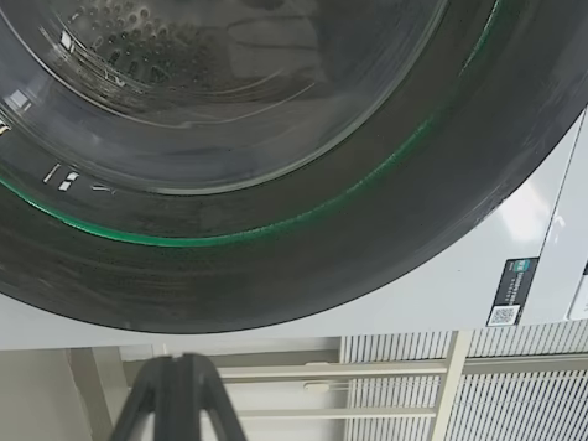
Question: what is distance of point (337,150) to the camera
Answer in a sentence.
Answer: Measured from the camera, point (337,150) is 447 millimetres away.

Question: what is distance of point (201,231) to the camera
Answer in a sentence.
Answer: Measured from the camera, point (201,231) is 459 millimetres away.

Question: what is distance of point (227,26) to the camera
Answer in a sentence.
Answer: Measured from the camera, point (227,26) is 441 millimetres away.

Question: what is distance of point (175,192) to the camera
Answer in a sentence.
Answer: Measured from the camera, point (175,192) is 460 millimetres away.

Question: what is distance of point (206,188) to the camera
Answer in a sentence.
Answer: Measured from the camera, point (206,188) is 462 millimetres away.

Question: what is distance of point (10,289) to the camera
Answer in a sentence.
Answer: Measured from the camera, point (10,289) is 407 millimetres away.

